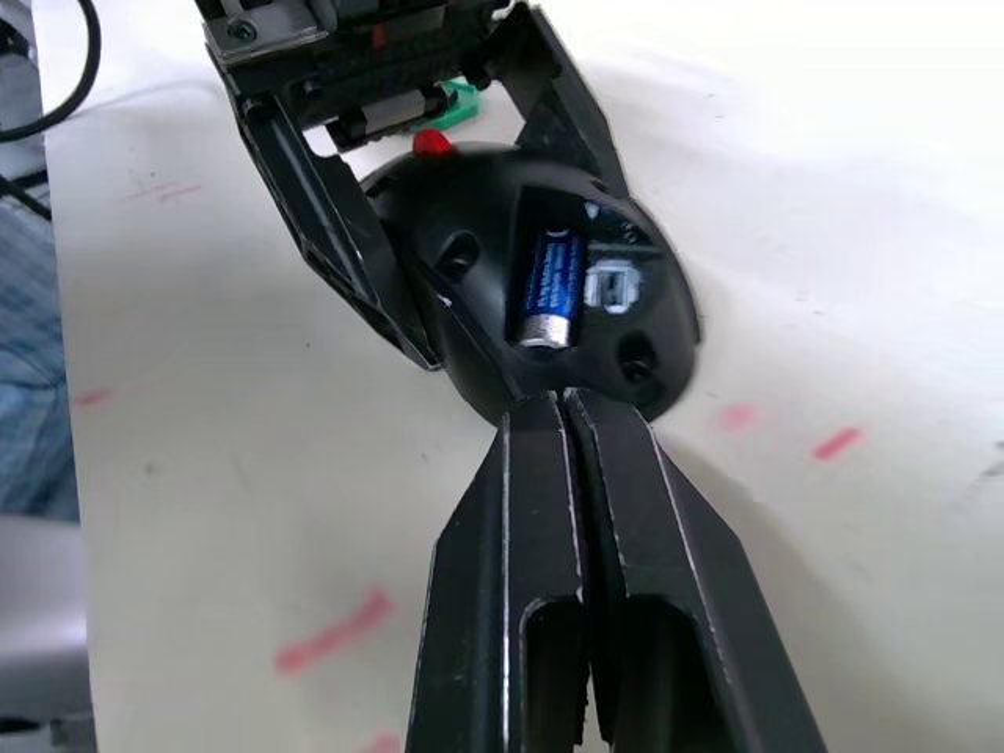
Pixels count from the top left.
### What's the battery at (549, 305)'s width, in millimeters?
11 millimeters

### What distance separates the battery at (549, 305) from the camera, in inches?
5.0 inches

